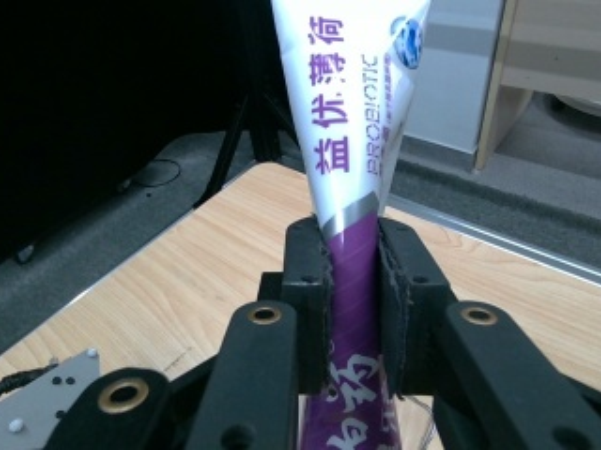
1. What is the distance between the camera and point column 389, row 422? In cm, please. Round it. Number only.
9
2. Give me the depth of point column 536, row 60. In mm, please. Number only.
1115
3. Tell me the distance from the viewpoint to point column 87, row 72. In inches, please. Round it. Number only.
49
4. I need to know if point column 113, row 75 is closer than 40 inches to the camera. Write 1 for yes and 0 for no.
0
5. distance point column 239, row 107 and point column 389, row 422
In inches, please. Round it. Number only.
57
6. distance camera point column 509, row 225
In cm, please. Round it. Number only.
123
